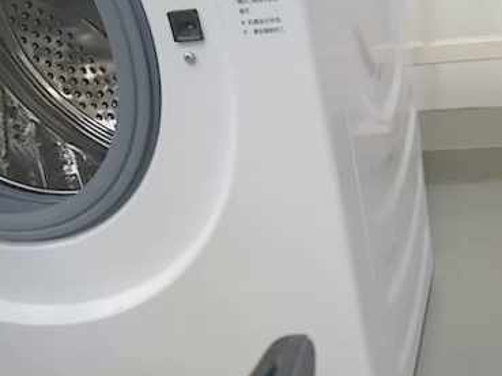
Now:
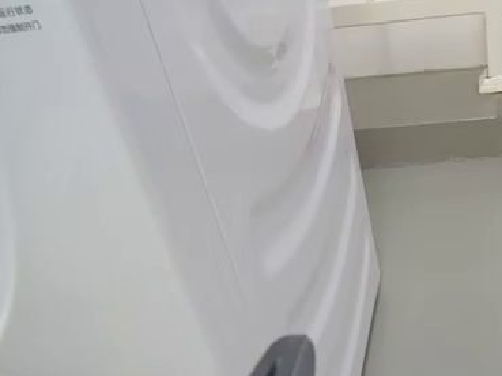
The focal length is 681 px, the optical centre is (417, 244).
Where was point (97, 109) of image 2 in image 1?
[306, 83]
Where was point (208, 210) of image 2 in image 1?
[352, 163]
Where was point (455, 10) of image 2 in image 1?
[500, 53]
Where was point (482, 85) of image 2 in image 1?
out of view
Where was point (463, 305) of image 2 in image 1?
out of view
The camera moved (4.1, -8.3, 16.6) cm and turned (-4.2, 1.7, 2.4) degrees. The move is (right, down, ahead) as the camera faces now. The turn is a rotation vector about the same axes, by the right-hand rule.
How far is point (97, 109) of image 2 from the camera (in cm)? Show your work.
Match in image 1: (306, 83)
Lens distortion: small
Corrected for the turn = (306, 83) rotated by (4.2, -1.7, -2.4) degrees = (275, 34)
Parallax in x = 275 - 97 = 178 px
Pixels from centre = 275 - 417 = -142 px
Depth = (focal length * move right - pixels from centre * move ahead) / parallax = (681 * 4.1 - (-142) * 16.6) / 178 = (2792.1 - (-2357.2)) / 178 = 5149.3 / 178 = 28.9 cm
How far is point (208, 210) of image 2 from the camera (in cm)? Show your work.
Match in image 1: (352, 163)
Lens distortion: small
Corrected for the turn = (352, 163) rotated by (4.2, -1.7, -2.4) degrees = (326, 115)
Parallax in x = 326 - 208 = 118 px
Pixels from centre = 326 - 417 = -91 px
Depth = (focal length * move right - pixels from centre * move ahead) / parallax = (681 * 4.1 - (-91) * 16.6) / 118 = (2792.1 - (-1510.6)) / 118 = 4302.7 / 118 = 36.5 cm
